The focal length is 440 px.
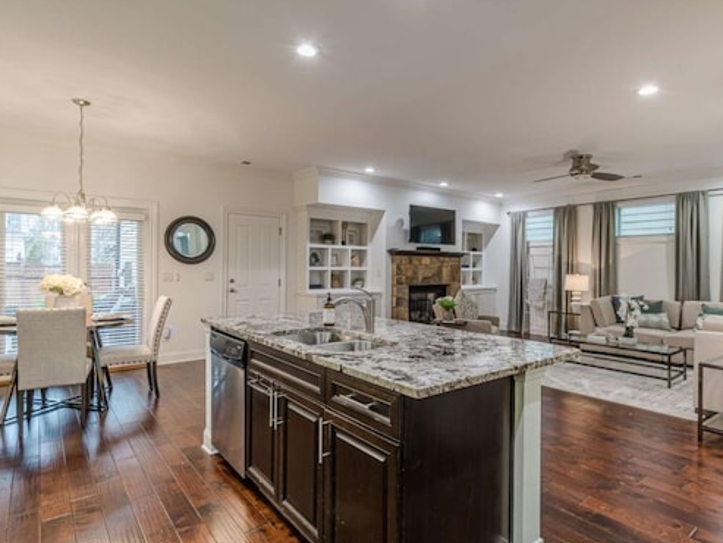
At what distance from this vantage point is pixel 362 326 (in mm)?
2798

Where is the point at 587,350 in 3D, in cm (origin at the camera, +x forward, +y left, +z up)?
(568, -301, -104)

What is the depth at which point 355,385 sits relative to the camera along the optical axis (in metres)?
1.69

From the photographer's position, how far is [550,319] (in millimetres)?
7907

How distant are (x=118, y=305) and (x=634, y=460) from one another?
5557 millimetres

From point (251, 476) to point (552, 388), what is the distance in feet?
11.1

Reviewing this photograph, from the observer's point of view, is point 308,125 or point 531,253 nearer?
point 308,125

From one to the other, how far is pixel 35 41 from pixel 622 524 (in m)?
4.35

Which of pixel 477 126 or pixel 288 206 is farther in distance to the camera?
pixel 288 206

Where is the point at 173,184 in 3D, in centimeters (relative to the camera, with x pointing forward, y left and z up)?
(577, 242, 113)

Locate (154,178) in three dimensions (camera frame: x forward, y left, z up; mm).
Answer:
(5630, 2601, 1177)

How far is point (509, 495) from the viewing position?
71.0 inches

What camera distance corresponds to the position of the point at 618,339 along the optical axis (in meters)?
5.46

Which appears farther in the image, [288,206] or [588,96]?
[288,206]

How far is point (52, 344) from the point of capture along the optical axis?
339 cm

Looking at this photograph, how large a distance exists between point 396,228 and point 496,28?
4821mm

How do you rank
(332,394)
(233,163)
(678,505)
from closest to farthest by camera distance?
(332,394) < (678,505) < (233,163)

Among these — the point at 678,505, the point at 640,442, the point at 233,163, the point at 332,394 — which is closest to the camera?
the point at 332,394

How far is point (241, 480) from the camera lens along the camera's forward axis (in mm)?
2702

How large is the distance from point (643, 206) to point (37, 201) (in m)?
8.35

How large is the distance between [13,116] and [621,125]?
5.83 meters

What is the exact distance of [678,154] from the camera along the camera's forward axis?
5227 mm

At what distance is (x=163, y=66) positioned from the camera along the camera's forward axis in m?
3.09
